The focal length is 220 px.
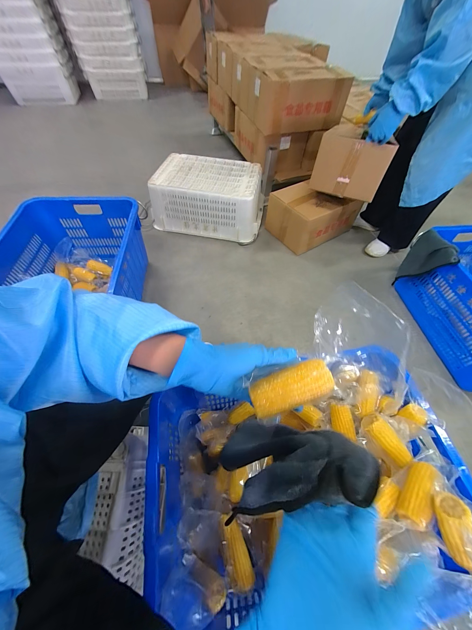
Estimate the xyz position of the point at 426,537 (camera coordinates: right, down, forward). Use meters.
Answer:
(0.312, 0.362, 0.369)

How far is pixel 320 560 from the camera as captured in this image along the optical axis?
188mm

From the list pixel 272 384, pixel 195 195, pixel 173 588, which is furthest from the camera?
pixel 195 195

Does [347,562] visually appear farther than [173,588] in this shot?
No

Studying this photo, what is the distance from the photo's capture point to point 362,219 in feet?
4.488

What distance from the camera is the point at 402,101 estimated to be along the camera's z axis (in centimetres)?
73.8

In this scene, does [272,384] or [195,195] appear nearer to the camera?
[272,384]

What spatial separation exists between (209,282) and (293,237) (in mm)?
506

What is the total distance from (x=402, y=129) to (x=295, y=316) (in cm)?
96.9

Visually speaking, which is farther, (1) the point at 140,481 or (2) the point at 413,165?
(2) the point at 413,165

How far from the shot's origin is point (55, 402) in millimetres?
290

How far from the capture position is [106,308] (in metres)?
0.289

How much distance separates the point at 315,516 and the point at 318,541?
0.019 m

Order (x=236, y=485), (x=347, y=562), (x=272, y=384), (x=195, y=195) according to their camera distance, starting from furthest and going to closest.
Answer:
(x=195, y=195) → (x=236, y=485) → (x=272, y=384) → (x=347, y=562)

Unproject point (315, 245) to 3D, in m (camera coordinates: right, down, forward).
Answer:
(0.444, -0.392, 1.251)

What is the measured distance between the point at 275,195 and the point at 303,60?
2.972 ft

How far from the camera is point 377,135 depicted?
2.764 ft

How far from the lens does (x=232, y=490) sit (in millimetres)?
525

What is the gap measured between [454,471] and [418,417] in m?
0.099

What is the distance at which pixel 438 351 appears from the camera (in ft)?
2.965

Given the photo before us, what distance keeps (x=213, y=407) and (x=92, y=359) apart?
50.7 cm

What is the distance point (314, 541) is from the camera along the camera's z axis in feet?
0.657

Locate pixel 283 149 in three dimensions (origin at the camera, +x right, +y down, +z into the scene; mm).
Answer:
(290, -1006, 1352)
